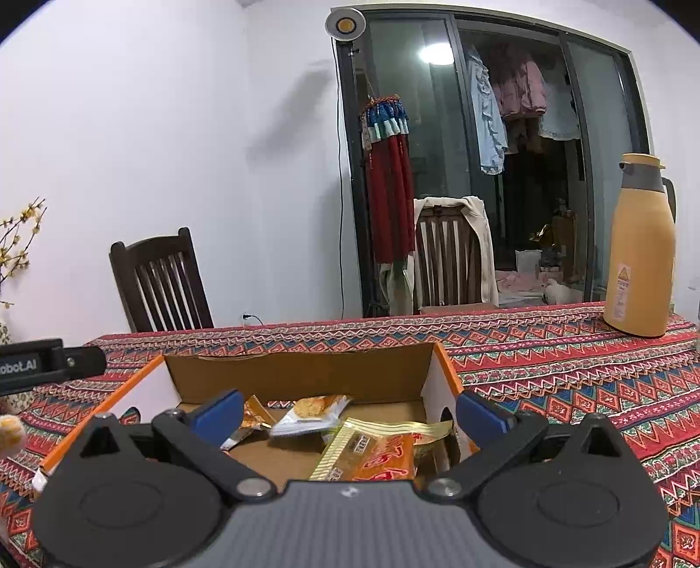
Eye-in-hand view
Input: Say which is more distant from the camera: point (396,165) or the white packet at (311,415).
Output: point (396,165)
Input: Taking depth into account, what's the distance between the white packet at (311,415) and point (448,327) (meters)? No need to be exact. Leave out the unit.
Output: 0.31
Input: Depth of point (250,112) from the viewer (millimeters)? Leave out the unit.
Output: 1592
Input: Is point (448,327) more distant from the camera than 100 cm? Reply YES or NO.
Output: NO.
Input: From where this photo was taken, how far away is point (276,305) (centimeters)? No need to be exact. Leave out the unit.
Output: 194
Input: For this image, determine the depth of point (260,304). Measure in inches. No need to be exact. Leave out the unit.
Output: 73
